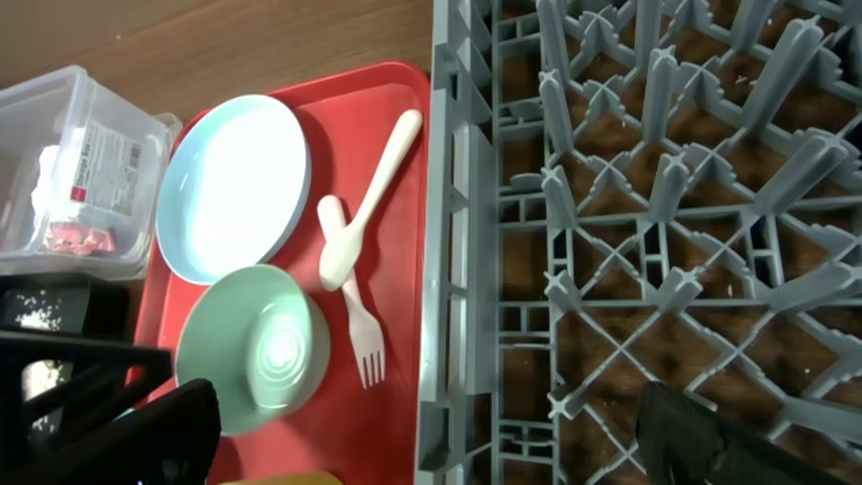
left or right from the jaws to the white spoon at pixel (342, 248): Left
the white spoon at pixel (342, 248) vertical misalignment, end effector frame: Down: 73 millimetres
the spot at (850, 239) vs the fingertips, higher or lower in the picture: Higher
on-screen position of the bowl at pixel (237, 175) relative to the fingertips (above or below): Above
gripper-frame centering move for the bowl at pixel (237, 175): Left: 186 millimetres, then down: 47 millimetres
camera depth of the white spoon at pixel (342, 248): 336 millimetres
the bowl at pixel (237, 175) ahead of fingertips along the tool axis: 339 millimetres
